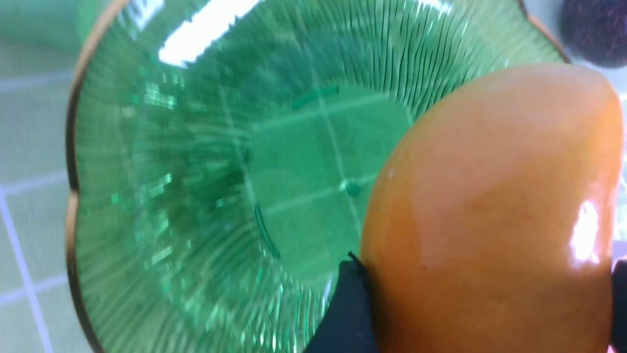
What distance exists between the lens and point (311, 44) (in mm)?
244

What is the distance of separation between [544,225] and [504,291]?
0.59 inches

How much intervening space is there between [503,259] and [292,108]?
0.17m

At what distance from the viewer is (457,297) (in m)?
0.09

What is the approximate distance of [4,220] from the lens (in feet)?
0.59

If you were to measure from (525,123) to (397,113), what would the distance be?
0.581 feet

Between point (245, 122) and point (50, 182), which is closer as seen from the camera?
point (50, 182)

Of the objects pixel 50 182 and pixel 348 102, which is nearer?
pixel 50 182

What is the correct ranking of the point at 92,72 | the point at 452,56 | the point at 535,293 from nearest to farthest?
the point at 535,293 → the point at 92,72 → the point at 452,56

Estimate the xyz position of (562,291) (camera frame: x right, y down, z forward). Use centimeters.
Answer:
(4.7, 2.1, 8.6)

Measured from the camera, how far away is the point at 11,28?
0.579 ft

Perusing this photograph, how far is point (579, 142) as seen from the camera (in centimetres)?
8.9

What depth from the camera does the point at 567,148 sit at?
8.8cm

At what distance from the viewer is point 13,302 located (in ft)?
0.57

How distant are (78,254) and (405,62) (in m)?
0.19

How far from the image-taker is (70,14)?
178 mm

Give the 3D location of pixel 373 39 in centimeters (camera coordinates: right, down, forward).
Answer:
(3.2, -8.2, 25.4)

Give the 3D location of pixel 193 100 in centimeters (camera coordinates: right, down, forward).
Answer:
(-5.9, -3.9, 21.2)

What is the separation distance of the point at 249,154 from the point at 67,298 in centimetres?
10.5

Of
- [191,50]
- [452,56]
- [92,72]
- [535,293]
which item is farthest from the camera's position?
[452,56]

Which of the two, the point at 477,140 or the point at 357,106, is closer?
the point at 477,140

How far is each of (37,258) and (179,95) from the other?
90 mm

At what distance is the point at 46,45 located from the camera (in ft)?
0.60
